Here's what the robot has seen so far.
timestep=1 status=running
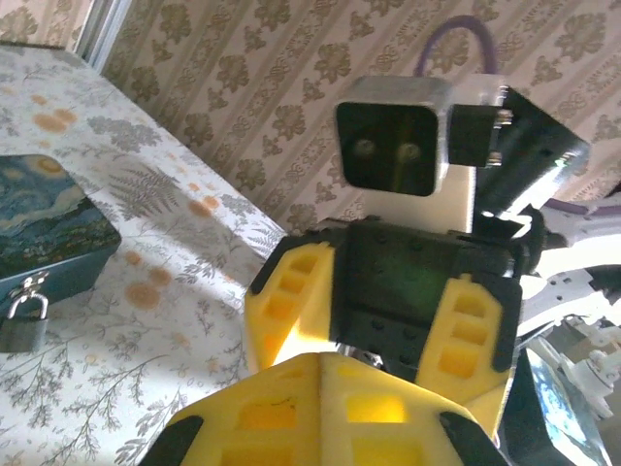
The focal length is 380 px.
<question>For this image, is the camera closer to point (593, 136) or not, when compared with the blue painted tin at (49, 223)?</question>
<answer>nope</answer>
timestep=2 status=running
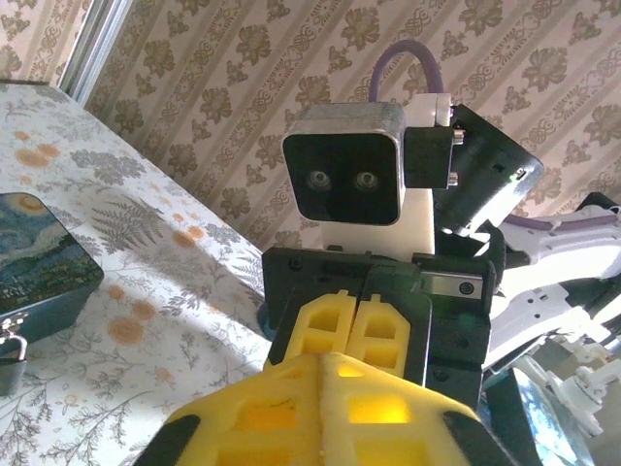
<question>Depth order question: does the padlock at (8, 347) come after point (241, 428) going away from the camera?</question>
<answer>yep</answer>
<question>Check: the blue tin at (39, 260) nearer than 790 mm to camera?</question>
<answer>yep</answer>
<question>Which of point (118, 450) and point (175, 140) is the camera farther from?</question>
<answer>point (175, 140)</answer>
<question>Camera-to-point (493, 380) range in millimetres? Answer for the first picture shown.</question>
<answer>112</answer>
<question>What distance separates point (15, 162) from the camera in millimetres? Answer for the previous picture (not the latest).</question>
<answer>353</answer>
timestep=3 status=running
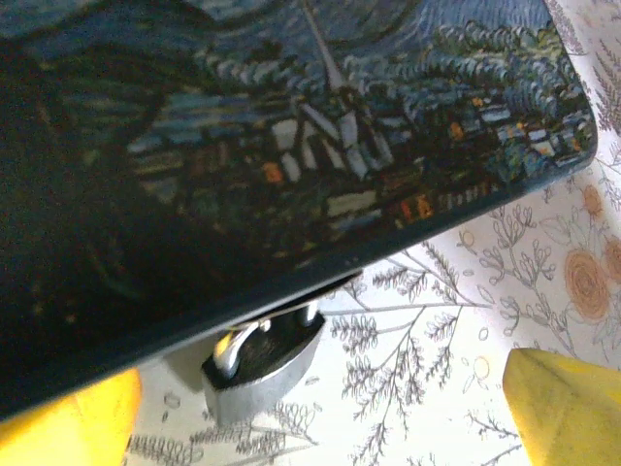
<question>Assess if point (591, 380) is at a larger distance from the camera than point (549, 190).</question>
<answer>nope</answer>
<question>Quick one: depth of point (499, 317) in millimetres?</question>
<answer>166</answer>
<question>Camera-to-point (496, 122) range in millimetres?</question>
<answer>73</answer>
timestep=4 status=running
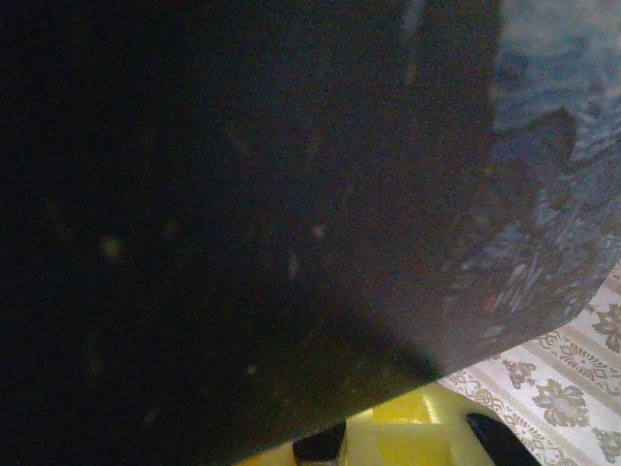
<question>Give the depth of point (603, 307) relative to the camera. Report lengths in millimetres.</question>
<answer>537</answer>
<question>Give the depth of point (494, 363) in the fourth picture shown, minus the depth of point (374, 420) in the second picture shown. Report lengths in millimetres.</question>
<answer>541</answer>
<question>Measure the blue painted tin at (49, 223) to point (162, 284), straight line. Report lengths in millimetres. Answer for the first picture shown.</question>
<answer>158</answer>
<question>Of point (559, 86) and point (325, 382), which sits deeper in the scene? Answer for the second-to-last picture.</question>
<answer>point (325, 382)</answer>
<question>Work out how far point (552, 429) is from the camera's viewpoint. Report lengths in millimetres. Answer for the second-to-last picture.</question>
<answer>68</answer>
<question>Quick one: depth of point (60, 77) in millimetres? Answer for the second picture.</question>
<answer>736</answer>
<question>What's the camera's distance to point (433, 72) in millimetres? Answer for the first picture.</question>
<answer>643</answer>
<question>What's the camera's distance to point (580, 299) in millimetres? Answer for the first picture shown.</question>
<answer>409</answer>
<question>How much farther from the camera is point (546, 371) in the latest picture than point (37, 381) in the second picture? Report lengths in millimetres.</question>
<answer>233</answer>
